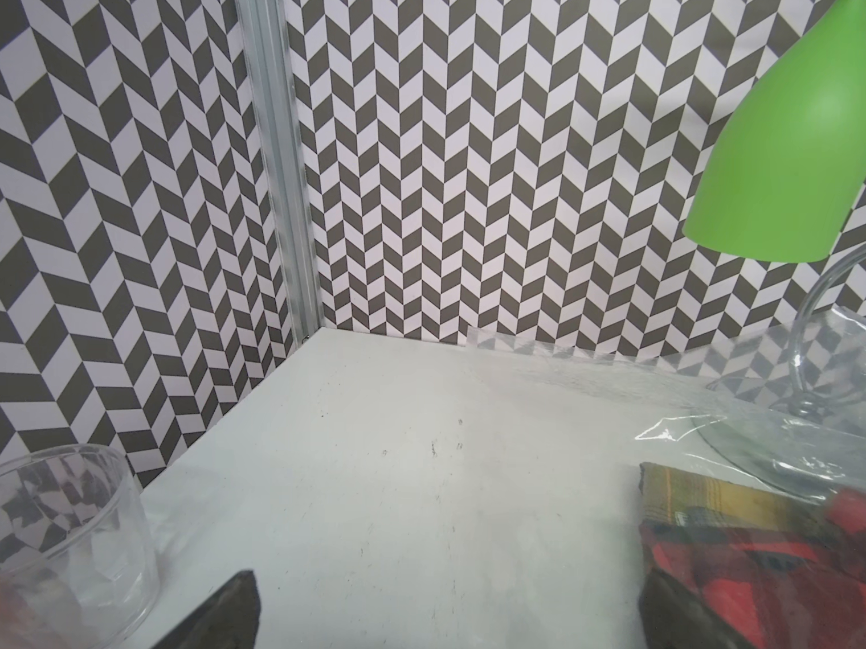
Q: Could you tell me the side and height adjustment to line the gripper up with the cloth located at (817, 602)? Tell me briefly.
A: Shift it 0.227 meters to the right and 0.129 meters down.
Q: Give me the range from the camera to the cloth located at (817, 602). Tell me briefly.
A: The depth is 0.215 meters.
